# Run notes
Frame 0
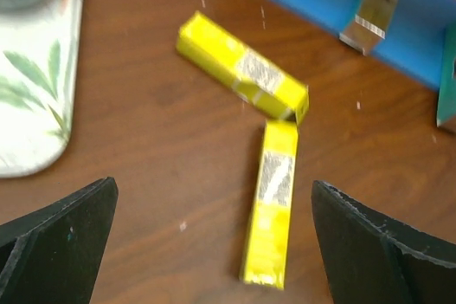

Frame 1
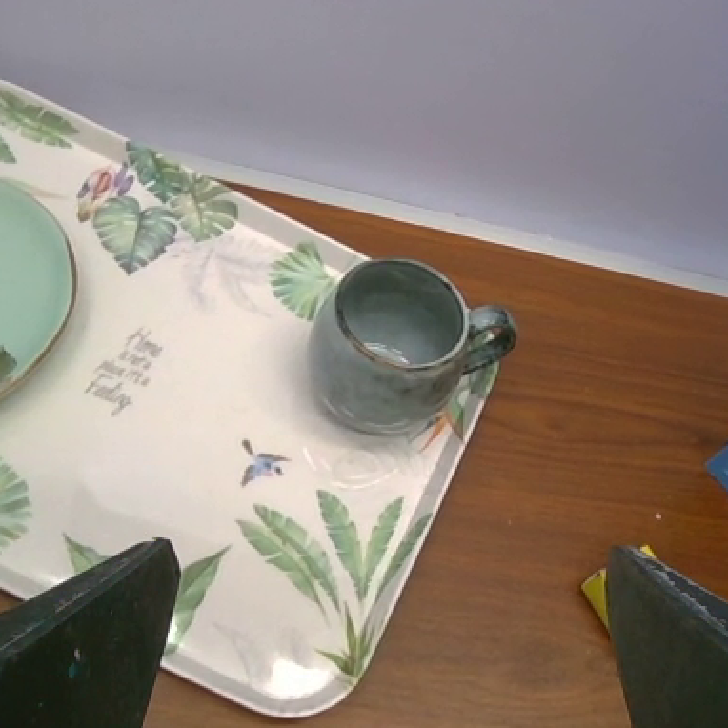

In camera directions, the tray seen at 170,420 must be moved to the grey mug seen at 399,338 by 14.0 centimetres right, 5.2 centimetres up and 1.0 centimetres forward.
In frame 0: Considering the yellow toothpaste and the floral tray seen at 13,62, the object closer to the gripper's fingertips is the yellow toothpaste.
